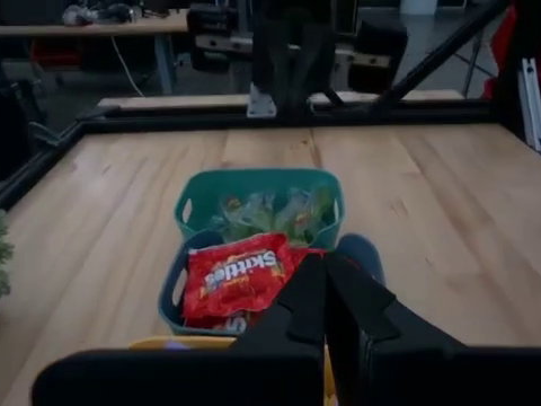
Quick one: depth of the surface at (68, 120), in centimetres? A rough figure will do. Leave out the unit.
278
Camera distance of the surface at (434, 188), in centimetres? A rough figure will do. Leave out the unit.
46
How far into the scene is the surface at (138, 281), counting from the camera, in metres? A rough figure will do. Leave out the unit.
0.35
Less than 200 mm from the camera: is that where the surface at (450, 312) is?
no
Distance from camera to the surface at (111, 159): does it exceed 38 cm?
yes
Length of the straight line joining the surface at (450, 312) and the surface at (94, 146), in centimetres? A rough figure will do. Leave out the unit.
56
